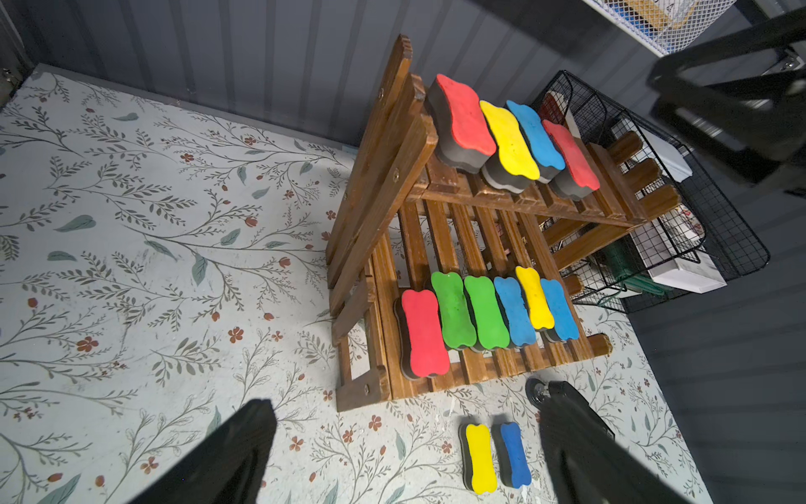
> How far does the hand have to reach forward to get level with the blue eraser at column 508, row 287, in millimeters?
194 millimeters
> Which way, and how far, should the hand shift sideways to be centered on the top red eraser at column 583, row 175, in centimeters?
right: 14.6 centimeters
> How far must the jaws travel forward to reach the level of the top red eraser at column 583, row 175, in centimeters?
16.7 centimeters
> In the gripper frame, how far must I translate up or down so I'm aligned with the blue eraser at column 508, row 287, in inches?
down: 3.2 inches
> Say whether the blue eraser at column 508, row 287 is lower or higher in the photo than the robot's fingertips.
higher
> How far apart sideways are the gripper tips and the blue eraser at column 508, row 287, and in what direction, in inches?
right: 4.5 inches
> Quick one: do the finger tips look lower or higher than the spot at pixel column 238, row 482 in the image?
higher
